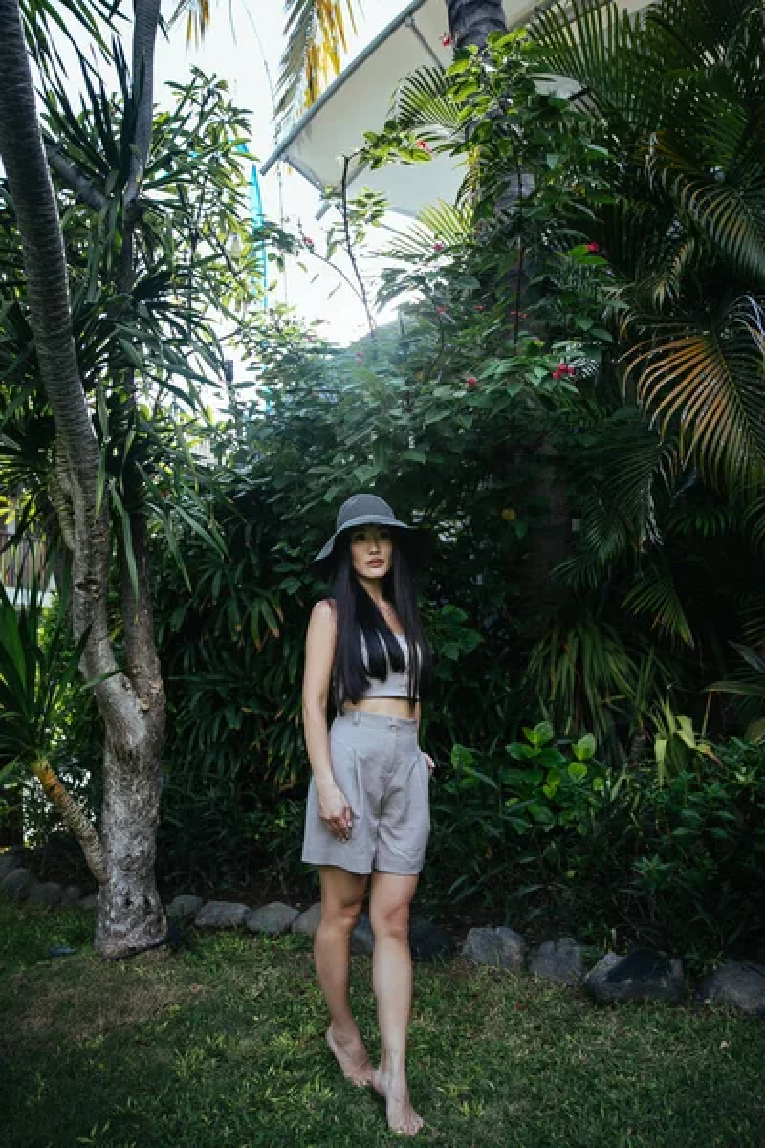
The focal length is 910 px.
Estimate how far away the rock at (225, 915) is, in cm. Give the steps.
Endpoints: (196, 914), (247, 917)
Physical span ≈ 23.6 cm
Span in pixels = √((247 − 196)² + (917 − 914)²) = 51 px
Depth = focal length × physical span / span in pixels = 910 × 23.6 / 51 = 421.1 cm
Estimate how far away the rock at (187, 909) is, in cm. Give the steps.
Endpoints: (166, 907), (201, 906)
Physical span ≈ 16.7 cm
Span in pixels = √((201 − 166)² + (907 − 906)²) = 35 px
Depth = focal length × physical span / span in pixels = 910 × 16.7 / 35 = 434.2 cm
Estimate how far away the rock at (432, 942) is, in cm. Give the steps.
Endpoints: (425, 918), (425, 962)
Physical span ≈ 18.3 cm
Span in pixels = 962 − 918 = 44 px
Depth = focal length × physical span / span in pixels = 910 × 18.3 / 44 = 378.5 cm
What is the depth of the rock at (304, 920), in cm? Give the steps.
Endpoints: (317, 902), (307, 937)
Physical span ≈ 16.3 cm
Span in pixels = √((317 − 307)² + (937 − 902)²) = 36 px
Depth = focal length × physical span / span in pixels = 910 × 16.3 / 36 = 412.0 cm
